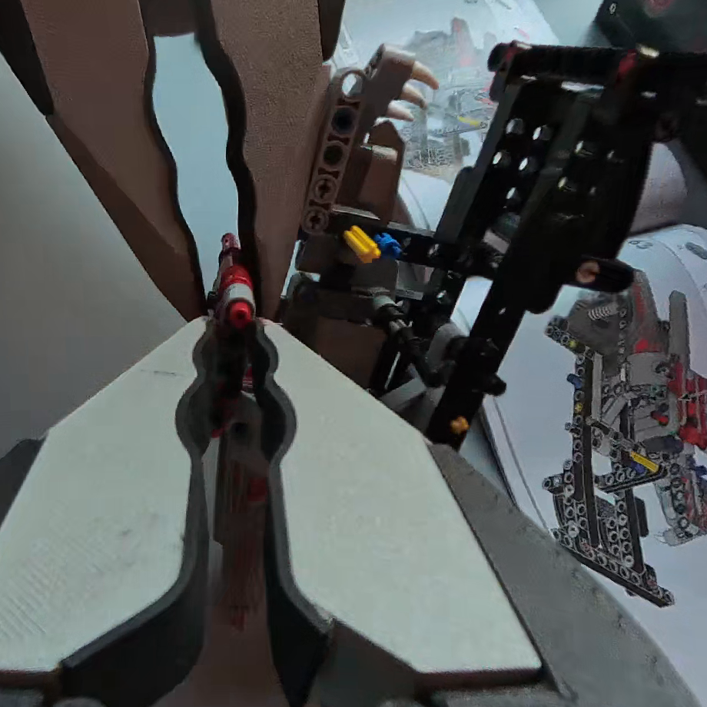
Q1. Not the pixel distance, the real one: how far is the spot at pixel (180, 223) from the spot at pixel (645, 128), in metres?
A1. 0.100

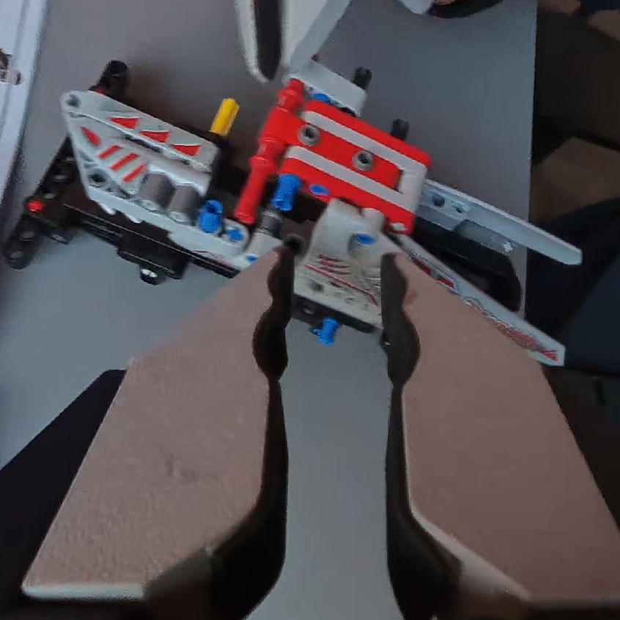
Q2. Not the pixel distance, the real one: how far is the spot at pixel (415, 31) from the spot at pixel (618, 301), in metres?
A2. 0.179

